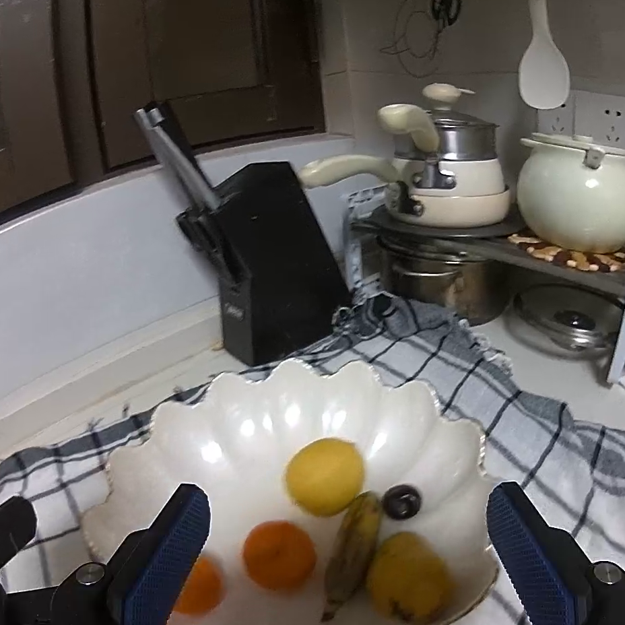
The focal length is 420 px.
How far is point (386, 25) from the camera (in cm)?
48.1
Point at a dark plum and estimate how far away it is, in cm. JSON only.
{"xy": [403, 502], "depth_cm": 28.6}
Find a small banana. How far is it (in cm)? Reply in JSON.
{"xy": [355, 554], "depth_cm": 24.5}
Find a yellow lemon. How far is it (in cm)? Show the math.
Location: (325, 475)
Opposite edges: (297, 504), (355, 446)
Size in the image = √((355 - 297)² + (504 - 446)²) = 82 px
Actual size ≈ 6.0 cm
Depth = focal length × actual size / size in the image = 420 × 6.0 / 82 = 30.7 cm
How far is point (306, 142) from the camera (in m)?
0.543
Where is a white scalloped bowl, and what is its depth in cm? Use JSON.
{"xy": [221, 436], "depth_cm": 35.1}
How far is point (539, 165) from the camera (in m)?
0.392
